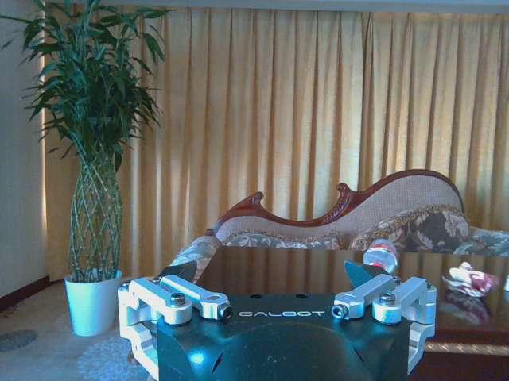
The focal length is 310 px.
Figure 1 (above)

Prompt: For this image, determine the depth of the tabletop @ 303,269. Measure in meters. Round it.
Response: about 0.7 m

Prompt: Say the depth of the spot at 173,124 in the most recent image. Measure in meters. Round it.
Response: about 2.6 m

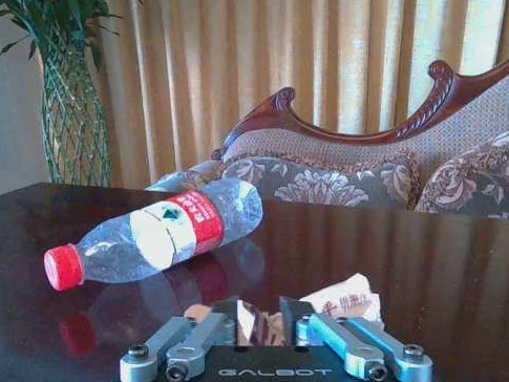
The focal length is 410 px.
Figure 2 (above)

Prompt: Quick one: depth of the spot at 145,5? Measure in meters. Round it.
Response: about 2.4 m

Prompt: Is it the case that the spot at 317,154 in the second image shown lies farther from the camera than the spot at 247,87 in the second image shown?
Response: no

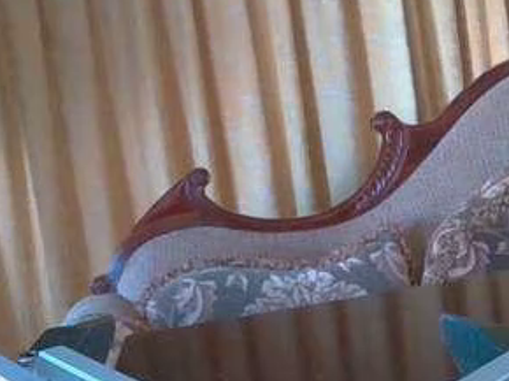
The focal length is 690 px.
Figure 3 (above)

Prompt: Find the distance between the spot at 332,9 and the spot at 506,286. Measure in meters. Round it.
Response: about 1.9 m

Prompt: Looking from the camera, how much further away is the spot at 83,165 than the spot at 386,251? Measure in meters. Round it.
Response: about 0.7 m

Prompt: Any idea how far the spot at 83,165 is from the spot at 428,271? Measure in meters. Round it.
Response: about 1.3 m

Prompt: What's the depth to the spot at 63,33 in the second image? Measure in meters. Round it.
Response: about 1.8 m

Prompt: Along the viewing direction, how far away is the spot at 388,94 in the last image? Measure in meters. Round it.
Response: about 2.5 m

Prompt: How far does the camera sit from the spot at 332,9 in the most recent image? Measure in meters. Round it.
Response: about 2.5 m

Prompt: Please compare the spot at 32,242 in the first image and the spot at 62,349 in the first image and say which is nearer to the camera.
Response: the spot at 62,349 in the first image

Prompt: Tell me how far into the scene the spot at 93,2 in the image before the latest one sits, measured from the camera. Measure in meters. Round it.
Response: about 1.8 m

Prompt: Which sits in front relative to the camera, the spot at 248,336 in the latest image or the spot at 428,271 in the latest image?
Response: the spot at 248,336 in the latest image

